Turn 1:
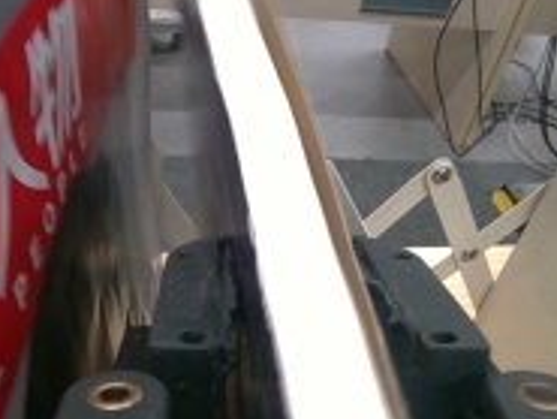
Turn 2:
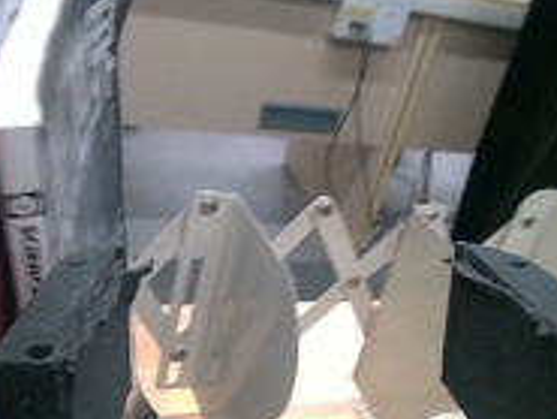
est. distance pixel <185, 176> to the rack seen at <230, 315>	1.80 meters
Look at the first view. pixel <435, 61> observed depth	1.72 meters
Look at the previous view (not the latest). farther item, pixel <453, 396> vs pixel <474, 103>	pixel <474, 103>
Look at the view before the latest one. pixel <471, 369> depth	0.08 meters
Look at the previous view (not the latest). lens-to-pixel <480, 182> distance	1.78 meters
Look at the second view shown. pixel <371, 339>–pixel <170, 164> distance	1.82 meters
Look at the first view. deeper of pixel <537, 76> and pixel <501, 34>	pixel <537, 76>
